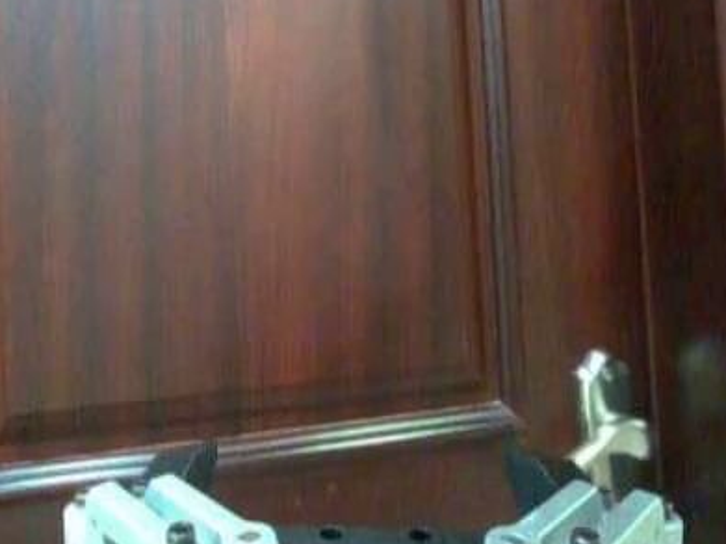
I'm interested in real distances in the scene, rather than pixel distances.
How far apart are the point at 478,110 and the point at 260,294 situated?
0.680 feet

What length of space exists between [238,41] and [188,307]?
15.8cm

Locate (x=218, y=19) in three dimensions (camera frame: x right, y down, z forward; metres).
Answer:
(-0.112, -0.147, 0.458)

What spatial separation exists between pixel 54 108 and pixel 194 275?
0.451 ft

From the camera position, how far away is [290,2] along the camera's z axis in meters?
0.47

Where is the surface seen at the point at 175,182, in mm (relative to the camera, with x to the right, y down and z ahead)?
(-141, -51, 448)

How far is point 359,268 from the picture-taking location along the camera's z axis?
472 mm

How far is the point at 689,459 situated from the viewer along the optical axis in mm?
472

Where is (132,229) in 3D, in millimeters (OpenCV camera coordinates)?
(-171, -24, 441)

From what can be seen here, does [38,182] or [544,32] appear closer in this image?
[38,182]

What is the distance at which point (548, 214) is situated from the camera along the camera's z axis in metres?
0.50

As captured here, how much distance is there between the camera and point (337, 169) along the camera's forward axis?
1.547 ft

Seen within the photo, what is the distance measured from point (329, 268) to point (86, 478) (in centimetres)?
21.1

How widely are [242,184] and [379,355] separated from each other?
5.71 inches

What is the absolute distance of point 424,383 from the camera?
479 mm

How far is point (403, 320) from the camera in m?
0.48

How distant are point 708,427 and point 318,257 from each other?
30.3 centimetres

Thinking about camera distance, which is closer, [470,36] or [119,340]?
[119,340]

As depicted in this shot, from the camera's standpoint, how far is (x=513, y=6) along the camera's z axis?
503 mm

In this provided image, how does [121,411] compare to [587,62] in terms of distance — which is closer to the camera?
[121,411]

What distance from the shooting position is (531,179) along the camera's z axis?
0.50 meters
